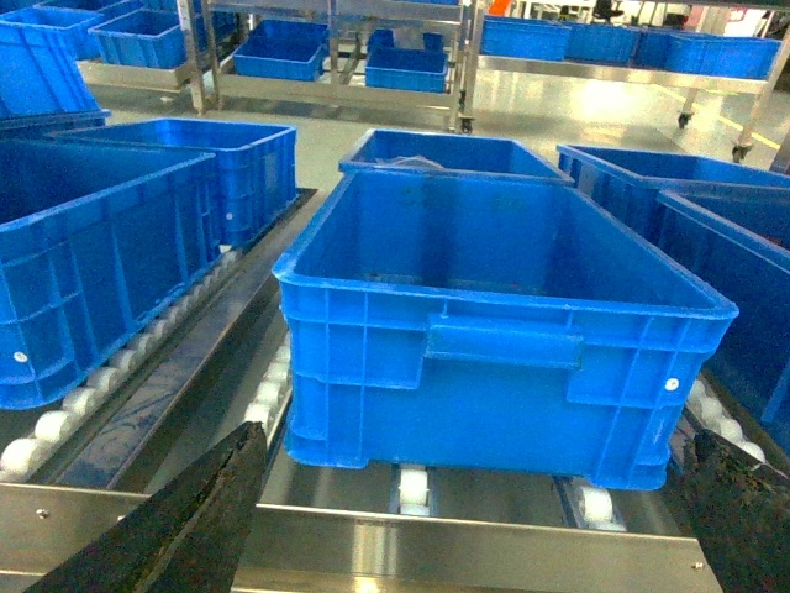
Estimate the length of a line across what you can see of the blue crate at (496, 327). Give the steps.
Actual size ≈ 29.2 cm
Opposite edges: (285, 311), (718, 344)
Size in pixels = √((718 − 285)² + (344 − 311)²) = 434 px
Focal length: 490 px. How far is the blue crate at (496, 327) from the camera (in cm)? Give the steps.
Distance from the camera = focal length × actual size / size in pixels = 490 × 29.2 / 434 = 33.0 cm
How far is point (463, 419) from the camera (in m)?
0.363
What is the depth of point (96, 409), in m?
0.441
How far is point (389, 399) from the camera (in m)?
0.363
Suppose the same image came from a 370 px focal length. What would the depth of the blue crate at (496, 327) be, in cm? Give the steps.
Distance from the camera = focal length × actual size / size in pixels = 370 × 29.2 / 434 = 24.9 cm
